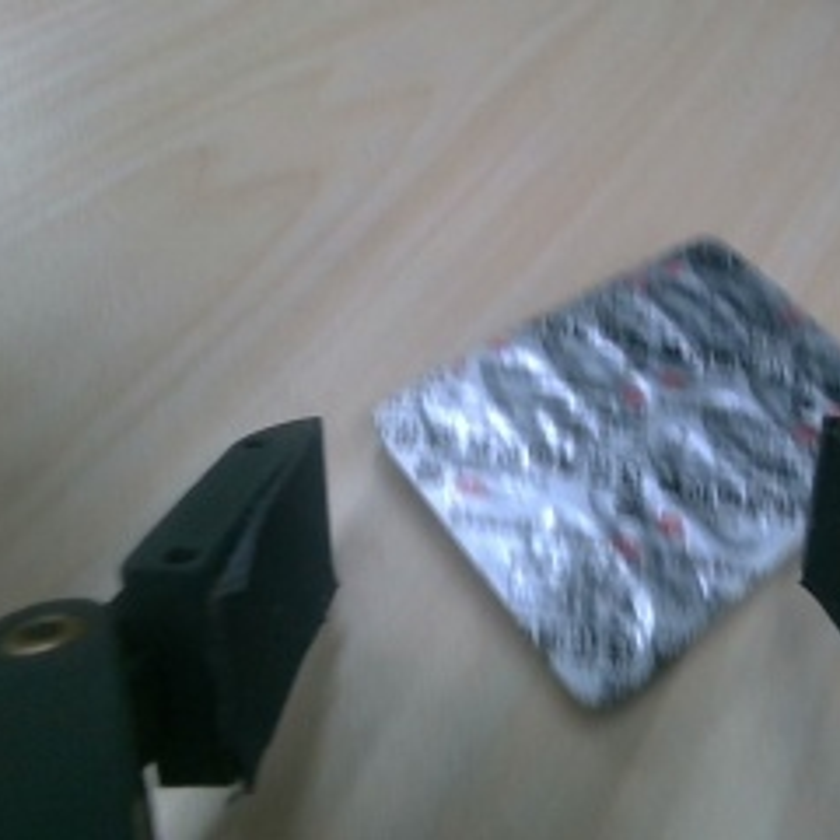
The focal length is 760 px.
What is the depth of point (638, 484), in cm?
12.2
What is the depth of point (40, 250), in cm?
13.8
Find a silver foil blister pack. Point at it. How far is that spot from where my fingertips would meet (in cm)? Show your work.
Where the fingertips would meet: pixel (562, 463), depth ≈ 11.2 cm
Silver foil blister pack: pixel (603, 446), depth ≈ 12.5 cm
Forward = object depth - fingertip depth = 12.5 - 11.2 = 1.3 cm
Right of the fingertips ≈ 0.8 cm
Down from the fingertips ≈ -0.2 cm
Total distance = √(forward² + right² + down²) = √(1.3² + 0.8² + (-0.2)²) = 1.5 cm
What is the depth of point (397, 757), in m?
0.102
